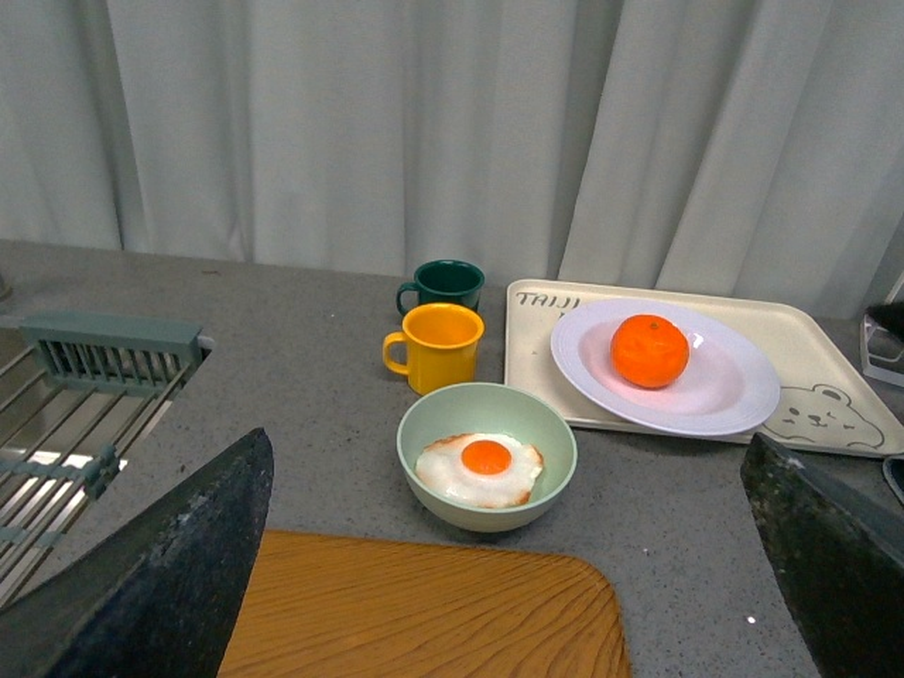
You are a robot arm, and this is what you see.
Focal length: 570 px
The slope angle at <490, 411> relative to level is 66°.
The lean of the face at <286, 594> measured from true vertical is 89°.
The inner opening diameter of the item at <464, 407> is 127 millimetres.
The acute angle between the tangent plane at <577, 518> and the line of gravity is 90°.
